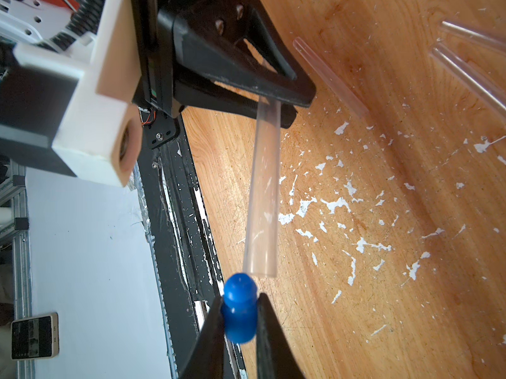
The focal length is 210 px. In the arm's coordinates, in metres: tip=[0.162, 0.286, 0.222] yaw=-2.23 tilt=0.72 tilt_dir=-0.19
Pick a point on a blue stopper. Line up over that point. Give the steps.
Blue stopper: at (240, 309)
Where the gripper would land: (242, 305)
Gap right in the image: about 0.005 m
Gap up in the image: about 0.002 m
Image right, in the arm's axes = (cos(yaw), sin(yaw)) = (cos(-2.23), sin(-2.23)) = (-0.612, -0.790)
Image up, in the arm's axes = (-sin(yaw), cos(yaw)) = (0.790, -0.612)
Move = gap right * image right + gap up * image up = 0.005 * (-0.612, -0.790) + 0.002 * (0.790, -0.612) = (-0.001, -0.005) m
New position = tip + move = (0.162, 0.286) + (-0.001, -0.005) = (0.161, 0.281) m
Distance to move = sqrt((-0.001)^2 + (-0.005)^2) = 0.005 m
Lined up to begin with (within 0.02 m)? 0.005 < 0.02, so yes
